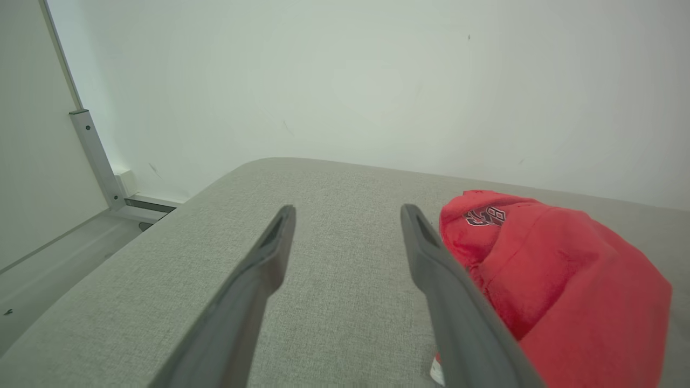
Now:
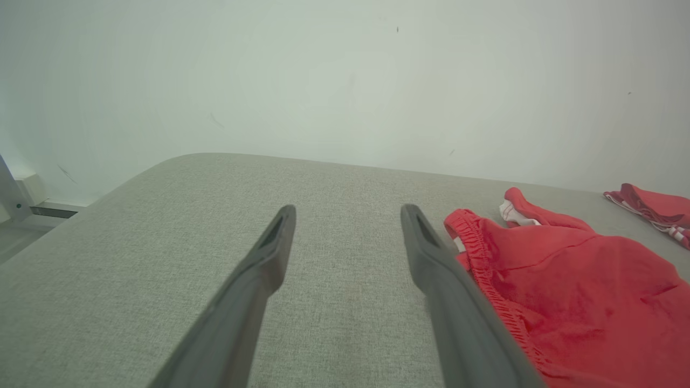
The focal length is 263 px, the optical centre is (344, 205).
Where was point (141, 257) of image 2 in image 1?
[242, 251]
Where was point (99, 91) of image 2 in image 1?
[188, 99]
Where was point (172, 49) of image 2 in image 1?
[253, 61]
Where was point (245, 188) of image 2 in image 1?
[323, 193]
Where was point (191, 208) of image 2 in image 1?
[278, 209]
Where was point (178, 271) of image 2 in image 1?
hidden
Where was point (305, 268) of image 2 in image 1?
[389, 273]
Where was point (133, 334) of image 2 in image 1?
hidden
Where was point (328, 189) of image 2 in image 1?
[401, 196]
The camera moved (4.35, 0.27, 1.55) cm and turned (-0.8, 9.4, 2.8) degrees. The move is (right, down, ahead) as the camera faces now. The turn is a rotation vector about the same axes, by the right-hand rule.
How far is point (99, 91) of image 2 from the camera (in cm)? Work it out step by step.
Same point in image 1: (188, 99)
Lens distortion: too large to triangulate
Depth by eye ≈ 61.2 cm
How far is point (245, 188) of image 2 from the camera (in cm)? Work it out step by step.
Same point in image 1: (323, 193)
Lens distortion: small
With the camera's turn undone = (323, 193) rotated by (0.8, -9.4, -2.8) degrees = (278, 191)
Disparity in x = 278 − 245 = 33 px
Pixels from centre = 278 − 344 = -66 px
Depth = (focal length × move right − pixels from centre × move ahead) / disparity = (263 × 4.35 − (-66) × 1.55) / 33 = (1144.05 − (-102.3)) / 33 = 1246.35 / 33 = 37.8 cm
